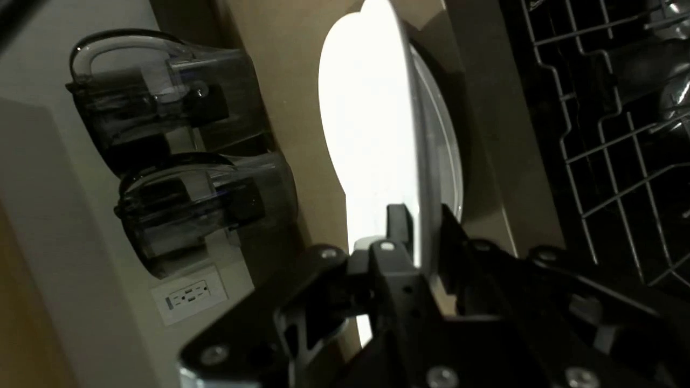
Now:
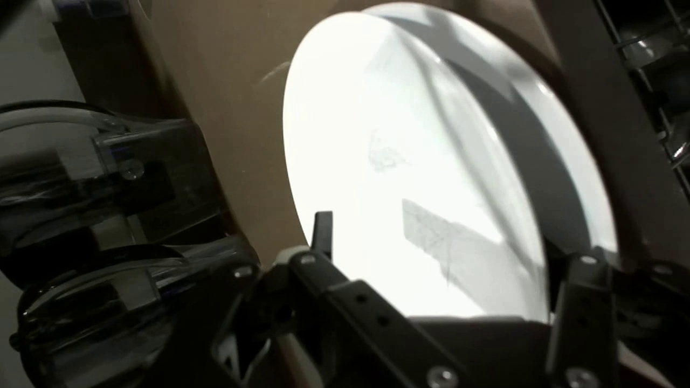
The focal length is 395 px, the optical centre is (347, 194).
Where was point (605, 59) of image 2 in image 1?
[503, 69]
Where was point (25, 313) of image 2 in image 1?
[124, 193]
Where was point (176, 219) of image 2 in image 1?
[228, 134]
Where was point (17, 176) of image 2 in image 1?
[113, 89]
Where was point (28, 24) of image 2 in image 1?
out of view
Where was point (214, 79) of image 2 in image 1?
[265, 22]
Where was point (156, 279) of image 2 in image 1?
[213, 180]
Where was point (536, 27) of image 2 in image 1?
[455, 49]
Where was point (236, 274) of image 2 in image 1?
on the gripper
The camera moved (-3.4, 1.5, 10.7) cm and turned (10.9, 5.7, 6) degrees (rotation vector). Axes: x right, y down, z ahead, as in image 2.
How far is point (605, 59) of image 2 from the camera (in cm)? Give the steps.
Match in image 1: (503, 69)
Lens distortion: small
Corrected for the turn = (503, 69) rotated by (-10.9, -5.7, -6) degrees = (445, 138)
Disparity in x = 445 - 605 = -160 px
Pixels from centre = 445 - 347 = 98 px
Depth = (focal length · move right - pixels from centre · move ahead) / disparity = (395 · (-3.4) - 98 · 10.7) / (-160) = (-1343 - 1048.6) / (-160) = -2391.6 / (-160) = 14.9 cm
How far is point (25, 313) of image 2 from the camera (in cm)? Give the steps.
Match in image 1: (124, 193)
Lens distortion: small
Corrected for the turn = (124, 193) rotated by (-10.9, -5.7, -6) degrees = (68, 299)
Disparity in x = 68 - 25 = 43 px
Pixels from centre = 68 - 347 = -279 px
Depth = (focal length · move right - pixels from centre · move ahead) / disparity = (395 · (-3.4) - (-279) · 10.7) / 43 = (-1343 - (-2985.3)) / 43 = 1642.3 / 43 = 38.2 cm
